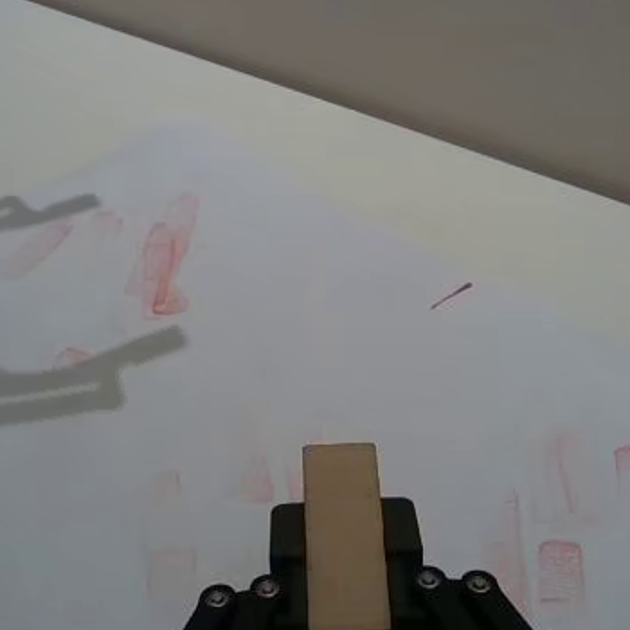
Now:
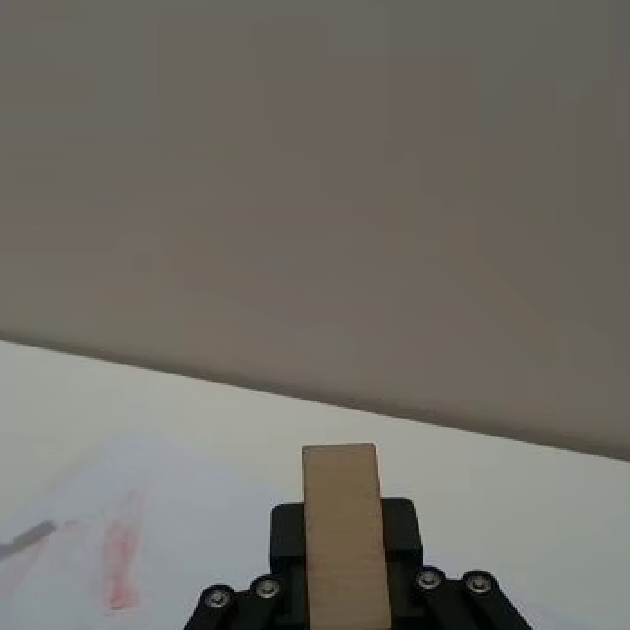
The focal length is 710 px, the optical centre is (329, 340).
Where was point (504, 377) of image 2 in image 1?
out of view
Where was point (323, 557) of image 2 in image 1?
moved
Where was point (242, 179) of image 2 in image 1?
out of view
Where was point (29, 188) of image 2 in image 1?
out of view
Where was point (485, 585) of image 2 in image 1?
on the gripper
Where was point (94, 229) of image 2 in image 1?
out of view
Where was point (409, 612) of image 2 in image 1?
on the gripper
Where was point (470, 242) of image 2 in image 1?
out of view
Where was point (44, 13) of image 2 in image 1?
out of view
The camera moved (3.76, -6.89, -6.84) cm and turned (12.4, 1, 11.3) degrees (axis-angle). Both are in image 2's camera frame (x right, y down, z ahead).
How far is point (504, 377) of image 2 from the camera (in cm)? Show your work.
Same point in image 1: out of view, so can't triangulate
Estimated depth ≈ 37.6 cm
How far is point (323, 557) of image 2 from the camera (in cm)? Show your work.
Same point in image 1: it moved, so can't triangulate
Estimated depth ≈ 14.9 cm
